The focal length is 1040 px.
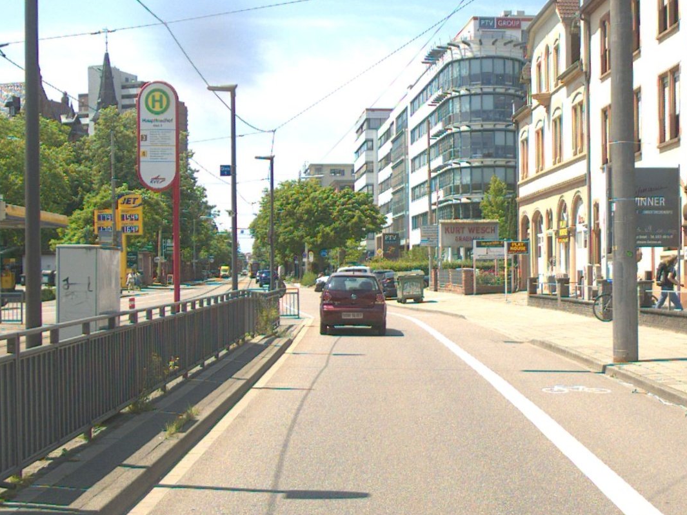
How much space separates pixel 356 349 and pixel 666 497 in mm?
13474

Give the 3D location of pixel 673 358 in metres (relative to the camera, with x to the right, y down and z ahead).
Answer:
(5.28, 1.54, 16.39)

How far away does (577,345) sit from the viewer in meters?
19.8

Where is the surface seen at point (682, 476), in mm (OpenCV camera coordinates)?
(2585, 1594, 7807)

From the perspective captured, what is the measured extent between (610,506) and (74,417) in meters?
4.04

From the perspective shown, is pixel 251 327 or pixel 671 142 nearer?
pixel 251 327

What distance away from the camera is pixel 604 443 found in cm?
933

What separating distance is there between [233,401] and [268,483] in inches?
166

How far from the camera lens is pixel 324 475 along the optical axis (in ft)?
25.8

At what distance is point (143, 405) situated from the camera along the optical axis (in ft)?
33.9

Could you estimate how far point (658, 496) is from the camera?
7.20 metres

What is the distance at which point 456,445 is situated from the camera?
9.19 m

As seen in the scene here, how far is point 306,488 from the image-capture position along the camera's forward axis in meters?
7.43

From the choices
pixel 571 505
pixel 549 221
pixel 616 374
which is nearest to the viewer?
pixel 571 505

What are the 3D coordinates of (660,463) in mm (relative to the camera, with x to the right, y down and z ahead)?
(2553, 1589, 8270)

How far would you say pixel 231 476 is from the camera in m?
7.85

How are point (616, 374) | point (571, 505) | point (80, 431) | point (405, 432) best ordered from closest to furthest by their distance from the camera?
point (571, 505) < point (80, 431) < point (405, 432) < point (616, 374)

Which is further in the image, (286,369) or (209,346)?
(286,369)

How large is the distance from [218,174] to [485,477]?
12.5 m

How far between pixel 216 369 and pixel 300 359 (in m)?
3.81

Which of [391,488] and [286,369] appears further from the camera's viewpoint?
[286,369]

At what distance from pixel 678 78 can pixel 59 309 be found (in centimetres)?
2623

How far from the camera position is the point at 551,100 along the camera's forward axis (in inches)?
1925
